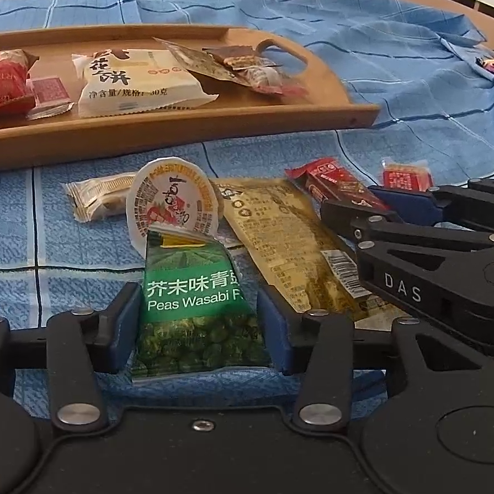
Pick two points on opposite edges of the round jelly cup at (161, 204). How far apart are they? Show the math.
Physical size ≈ 4.1 cm
Opposite edges: (126, 215), (213, 189)
Size in pixels = sqrt((213 - 126)^2 + (215 - 189)^2) = 91 px
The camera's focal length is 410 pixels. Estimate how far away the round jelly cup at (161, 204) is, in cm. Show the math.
Depth = focal length * physical size / size in pixels = 410 * 4.1 / 91 = 18.5 cm
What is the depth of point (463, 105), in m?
0.455
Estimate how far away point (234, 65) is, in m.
0.363
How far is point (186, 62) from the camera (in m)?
0.328
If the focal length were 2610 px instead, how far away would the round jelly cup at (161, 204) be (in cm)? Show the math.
Depth = focal length * physical size / size in pixels = 2610 * 4.1 / 91 = 117.6 cm
